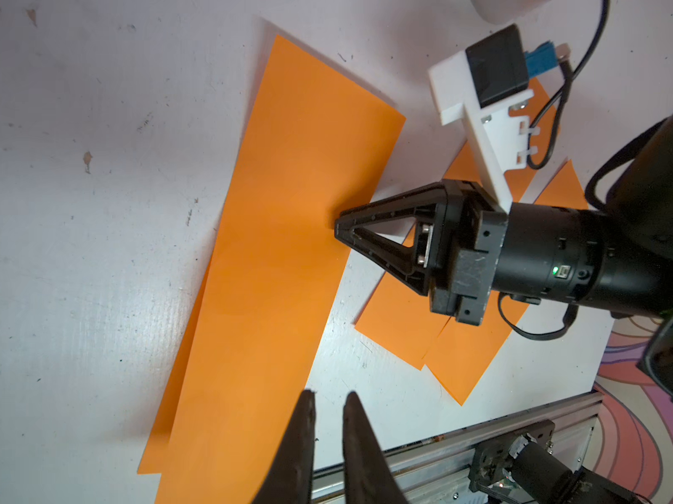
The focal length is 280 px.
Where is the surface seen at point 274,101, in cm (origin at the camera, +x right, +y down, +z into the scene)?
(-4.1, -9.3, 18.3)

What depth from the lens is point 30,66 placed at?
129 mm

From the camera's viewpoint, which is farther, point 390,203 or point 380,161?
point 380,161

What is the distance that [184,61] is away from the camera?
15.6cm

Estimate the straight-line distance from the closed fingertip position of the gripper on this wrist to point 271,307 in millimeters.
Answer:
128

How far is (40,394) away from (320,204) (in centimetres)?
20.4

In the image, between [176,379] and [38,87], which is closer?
[38,87]

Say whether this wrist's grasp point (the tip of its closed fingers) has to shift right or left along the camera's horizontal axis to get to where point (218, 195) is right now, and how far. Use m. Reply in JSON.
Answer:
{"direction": "left", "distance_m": 0.073}

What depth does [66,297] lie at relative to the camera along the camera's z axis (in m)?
0.15

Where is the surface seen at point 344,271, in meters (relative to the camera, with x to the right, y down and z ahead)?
(0.006, 0.015, 0.240)

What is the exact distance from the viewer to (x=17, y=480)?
163mm

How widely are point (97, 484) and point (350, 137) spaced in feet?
0.94

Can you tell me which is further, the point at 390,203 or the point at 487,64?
the point at 390,203

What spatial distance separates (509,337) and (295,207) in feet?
1.12

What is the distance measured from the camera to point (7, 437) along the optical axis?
156mm

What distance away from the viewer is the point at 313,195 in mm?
211

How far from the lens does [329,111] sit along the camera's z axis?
202mm

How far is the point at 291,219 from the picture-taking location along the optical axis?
20.7 cm

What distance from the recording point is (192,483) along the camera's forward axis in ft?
0.71

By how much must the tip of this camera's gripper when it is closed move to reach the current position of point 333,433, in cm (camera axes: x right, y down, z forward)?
(0.0, 11.5, 17.9)

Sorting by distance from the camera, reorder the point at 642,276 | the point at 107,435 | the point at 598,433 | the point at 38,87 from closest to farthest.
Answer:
the point at 38,87
the point at 642,276
the point at 107,435
the point at 598,433

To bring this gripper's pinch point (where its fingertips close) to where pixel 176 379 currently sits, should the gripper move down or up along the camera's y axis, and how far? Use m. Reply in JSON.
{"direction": "down", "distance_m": 0.034}

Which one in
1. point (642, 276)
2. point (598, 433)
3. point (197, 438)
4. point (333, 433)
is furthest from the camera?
point (598, 433)

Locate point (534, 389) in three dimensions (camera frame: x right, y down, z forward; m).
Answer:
(0.304, 0.198, 0.450)

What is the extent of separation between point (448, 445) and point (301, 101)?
412mm

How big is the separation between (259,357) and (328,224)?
0.366 feet

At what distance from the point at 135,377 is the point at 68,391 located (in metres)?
0.03
